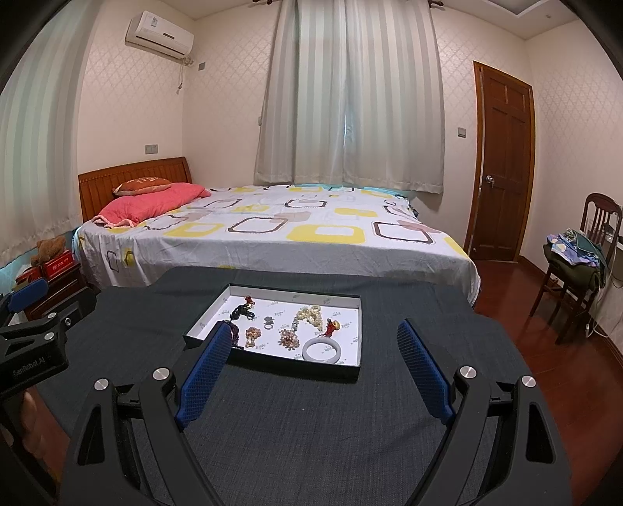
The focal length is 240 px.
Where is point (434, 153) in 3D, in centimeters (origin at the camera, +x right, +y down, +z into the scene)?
(102.3, -91.1, 170.5)

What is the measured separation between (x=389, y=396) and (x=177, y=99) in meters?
2.776

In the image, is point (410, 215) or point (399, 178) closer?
point (410, 215)

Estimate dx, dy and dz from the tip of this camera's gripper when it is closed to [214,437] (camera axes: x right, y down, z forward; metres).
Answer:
(-0.139, 0.207, 0.112)

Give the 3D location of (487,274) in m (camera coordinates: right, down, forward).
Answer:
(1.581, 0.121, 1.765)

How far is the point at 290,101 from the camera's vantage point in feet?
5.590

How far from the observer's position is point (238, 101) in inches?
71.07

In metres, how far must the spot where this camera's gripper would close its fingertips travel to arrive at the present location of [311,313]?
0.387

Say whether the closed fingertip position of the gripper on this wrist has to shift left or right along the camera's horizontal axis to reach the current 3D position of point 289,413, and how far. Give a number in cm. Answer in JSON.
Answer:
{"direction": "left", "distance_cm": 3.7}

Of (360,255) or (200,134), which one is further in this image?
(200,134)

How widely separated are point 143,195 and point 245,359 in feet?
4.697

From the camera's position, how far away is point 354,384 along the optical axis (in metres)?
0.343

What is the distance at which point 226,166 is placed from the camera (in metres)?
2.077

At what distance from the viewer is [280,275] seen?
70.5 cm

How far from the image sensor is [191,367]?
0.076 metres

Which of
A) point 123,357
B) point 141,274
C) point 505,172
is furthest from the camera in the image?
point 505,172

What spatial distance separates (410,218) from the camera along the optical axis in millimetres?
1189

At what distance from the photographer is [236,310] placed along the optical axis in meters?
0.499

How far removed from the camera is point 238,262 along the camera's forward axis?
763 millimetres

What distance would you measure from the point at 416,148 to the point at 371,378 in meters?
1.923

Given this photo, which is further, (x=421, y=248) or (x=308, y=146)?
(x=308, y=146)

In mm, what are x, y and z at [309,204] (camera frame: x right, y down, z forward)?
(-26, -307, 1290)

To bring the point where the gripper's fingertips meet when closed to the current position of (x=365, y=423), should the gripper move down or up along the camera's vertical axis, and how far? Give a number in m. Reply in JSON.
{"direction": "down", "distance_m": 0.192}

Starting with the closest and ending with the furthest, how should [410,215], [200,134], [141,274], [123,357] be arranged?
[123,357] < [141,274] < [410,215] < [200,134]

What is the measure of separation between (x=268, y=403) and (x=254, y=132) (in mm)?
2191

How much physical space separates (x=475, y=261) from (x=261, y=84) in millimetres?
2678

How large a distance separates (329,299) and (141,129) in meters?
2.152
